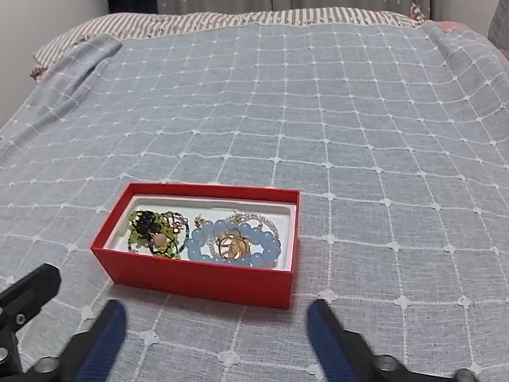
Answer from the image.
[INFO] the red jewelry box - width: 11.1 cm
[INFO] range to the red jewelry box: 23.8 cm
